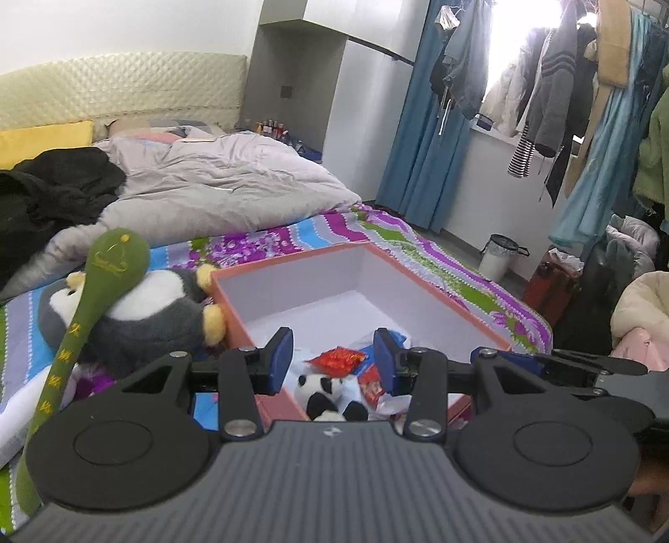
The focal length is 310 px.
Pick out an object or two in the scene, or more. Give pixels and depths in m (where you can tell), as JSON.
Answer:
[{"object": "small panda plush", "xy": [322, 394], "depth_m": 0.353}, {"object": "white bin", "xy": [500, 257], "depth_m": 1.926}, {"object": "red packet", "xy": [339, 358], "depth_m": 0.448}, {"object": "long green plush spoon", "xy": [100, 287], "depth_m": 0.332}, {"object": "grey duvet", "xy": [218, 183]}, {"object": "grey penguin plush", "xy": [137, 313], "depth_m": 0.350}]

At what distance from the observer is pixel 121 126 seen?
1.294 m

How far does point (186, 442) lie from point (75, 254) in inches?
24.28

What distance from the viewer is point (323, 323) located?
55.1 centimetres

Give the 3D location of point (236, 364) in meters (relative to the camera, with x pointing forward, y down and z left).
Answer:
(0.090, 0.032, 0.030)

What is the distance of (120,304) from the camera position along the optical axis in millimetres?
352

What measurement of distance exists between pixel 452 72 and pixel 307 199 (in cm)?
96.6

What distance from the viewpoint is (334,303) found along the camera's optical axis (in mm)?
604

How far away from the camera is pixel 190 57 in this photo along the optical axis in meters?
1.416

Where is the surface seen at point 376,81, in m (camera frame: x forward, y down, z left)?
(1.915, -1.271, -0.304)

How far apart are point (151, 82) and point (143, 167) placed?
93.9cm

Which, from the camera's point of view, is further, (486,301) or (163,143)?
(163,143)

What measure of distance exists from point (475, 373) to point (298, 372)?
348 millimetres

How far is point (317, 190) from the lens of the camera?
3.391 ft

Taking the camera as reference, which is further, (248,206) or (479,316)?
(248,206)

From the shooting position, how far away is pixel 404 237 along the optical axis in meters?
0.919

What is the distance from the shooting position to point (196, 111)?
1.619 metres

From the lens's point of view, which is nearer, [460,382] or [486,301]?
[460,382]
